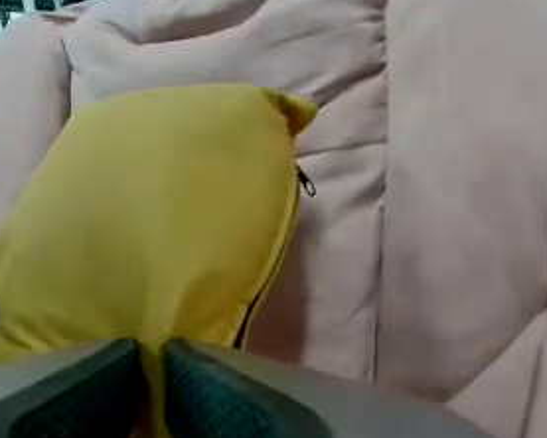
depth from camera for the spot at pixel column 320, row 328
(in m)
The distance from the camera to the spot at pixel column 320, row 328 is 0.229 m.

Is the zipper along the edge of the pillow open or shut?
It looks shut

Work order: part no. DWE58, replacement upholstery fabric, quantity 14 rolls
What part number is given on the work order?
DWE58

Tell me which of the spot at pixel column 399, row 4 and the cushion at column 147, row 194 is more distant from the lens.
Of the spot at pixel column 399, row 4 and the cushion at column 147, row 194, the one with the larger depth is the spot at pixel column 399, row 4.

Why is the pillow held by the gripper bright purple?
The pillow isn't purple; it's yellow.

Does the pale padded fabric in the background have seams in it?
Yes, it does

